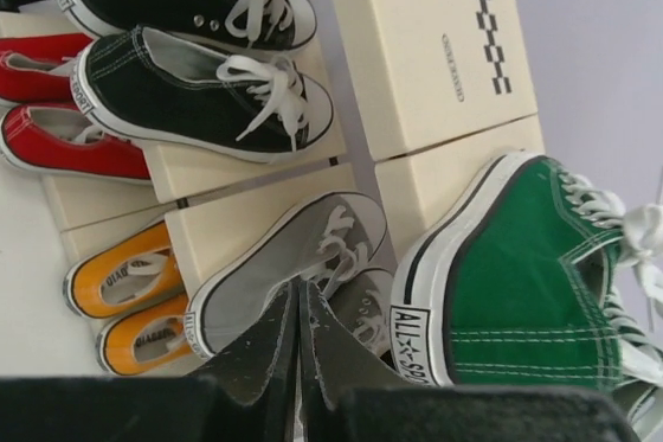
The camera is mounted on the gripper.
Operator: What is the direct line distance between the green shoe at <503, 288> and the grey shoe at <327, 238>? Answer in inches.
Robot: 8.5 inches
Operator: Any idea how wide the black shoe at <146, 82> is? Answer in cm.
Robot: 7.1 centimeters
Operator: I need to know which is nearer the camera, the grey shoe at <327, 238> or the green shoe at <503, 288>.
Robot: the green shoe
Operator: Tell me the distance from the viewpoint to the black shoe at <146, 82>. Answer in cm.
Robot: 28.5 centimeters
